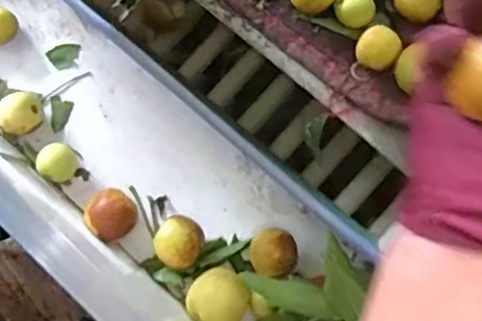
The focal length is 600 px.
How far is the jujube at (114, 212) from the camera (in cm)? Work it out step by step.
Opposite edges: (92, 195), (129, 233)
True span ~ 3.9 cm
Span in the image = sqrt((129 - 92)**2 + (233 - 195)**2) = 53 px
Depth = focal length * true span / span in the image = 600 * 3.9 / 53 = 44.2 cm
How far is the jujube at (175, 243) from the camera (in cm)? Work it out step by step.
Opposite edges: (191, 219), (165, 266)
True span ~ 3.9 cm
Span in the image = sqrt((191 - 165)**2 + (266 - 219)**2) = 54 px
Depth = focal length * true span / span in the image = 600 * 3.9 / 54 = 43.3 cm
